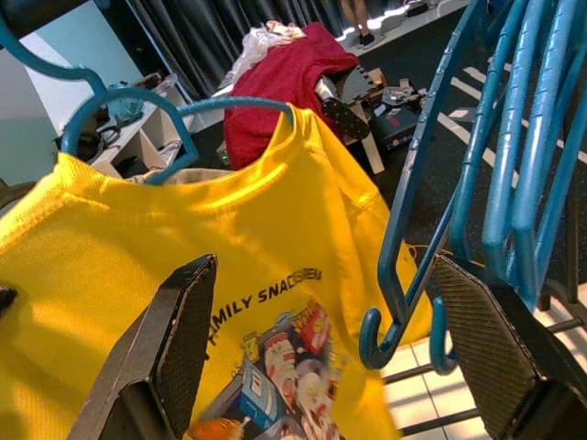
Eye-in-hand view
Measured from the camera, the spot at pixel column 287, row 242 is 32.6 cm away.
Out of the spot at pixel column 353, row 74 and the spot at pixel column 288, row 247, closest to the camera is the spot at pixel column 288, row 247.
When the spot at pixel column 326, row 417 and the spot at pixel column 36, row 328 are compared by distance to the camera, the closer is the spot at pixel column 36, row 328.
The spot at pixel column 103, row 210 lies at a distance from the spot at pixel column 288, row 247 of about 15.7 cm.
